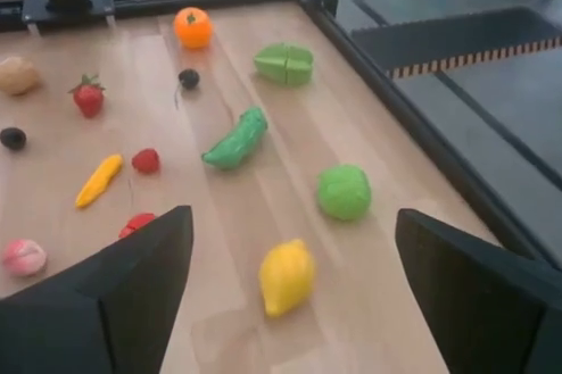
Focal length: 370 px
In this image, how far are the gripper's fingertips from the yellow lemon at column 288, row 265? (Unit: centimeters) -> Approximately 17.2 centimeters
